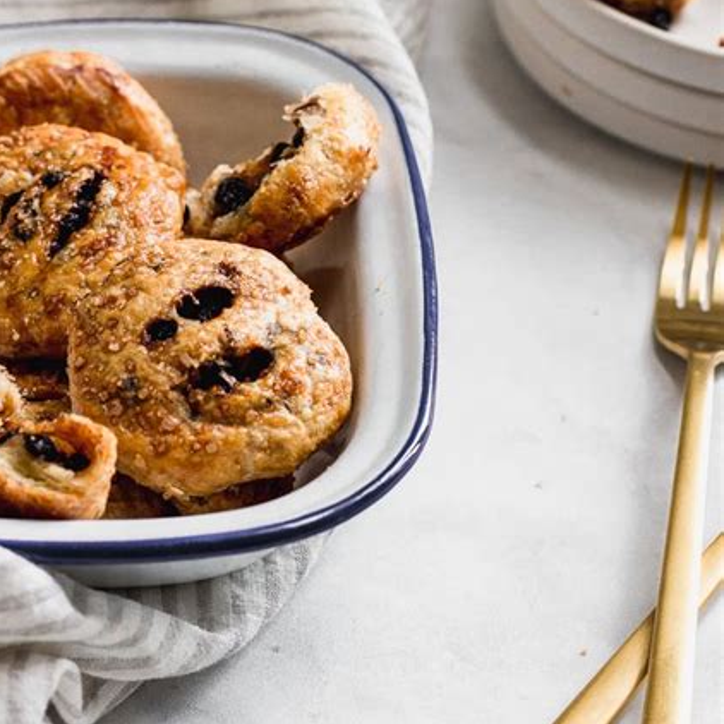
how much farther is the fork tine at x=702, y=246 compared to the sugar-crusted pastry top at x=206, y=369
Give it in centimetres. 13.5
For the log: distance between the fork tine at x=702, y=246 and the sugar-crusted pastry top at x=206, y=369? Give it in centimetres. 19.4
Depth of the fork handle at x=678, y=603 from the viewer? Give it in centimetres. 58.0
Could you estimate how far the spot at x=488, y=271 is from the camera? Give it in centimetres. 70.0
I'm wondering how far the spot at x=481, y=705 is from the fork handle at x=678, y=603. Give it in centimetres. 5.4
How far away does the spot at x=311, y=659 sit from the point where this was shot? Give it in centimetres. 58.6
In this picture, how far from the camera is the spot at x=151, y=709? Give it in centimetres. 57.3
